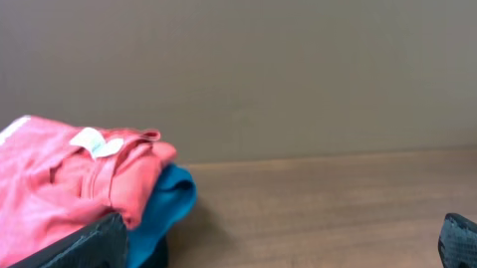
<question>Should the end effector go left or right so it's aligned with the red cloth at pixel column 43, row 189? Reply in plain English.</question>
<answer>The side of the gripper that the red cloth at pixel column 43, row 189 is on is the left.</answer>
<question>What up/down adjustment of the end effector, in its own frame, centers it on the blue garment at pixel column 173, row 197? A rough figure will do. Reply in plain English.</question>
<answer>The up/down offset of the blue garment at pixel column 173, row 197 from the tool axis, in the tool frame, is 175 millimetres down.</answer>
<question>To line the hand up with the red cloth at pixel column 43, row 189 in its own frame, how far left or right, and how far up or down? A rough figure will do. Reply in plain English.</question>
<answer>The in-plane displacement from the gripper axis to the red cloth at pixel column 43, row 189 amounts to 225 millimetres left and 120 millimetres down.</answer>
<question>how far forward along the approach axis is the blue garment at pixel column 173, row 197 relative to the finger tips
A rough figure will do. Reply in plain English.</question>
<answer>The forward distance from the fingertips along the tool axis to the blue garment at pixel column 173, row 197 is 219 millimetres.</answer>
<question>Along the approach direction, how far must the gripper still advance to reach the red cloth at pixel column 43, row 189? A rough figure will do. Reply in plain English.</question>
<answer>Depth-wise, along the approach, the red cloth at pixel column 43, row 189 lies in front of the fingers by 164 millimetres.</answer>
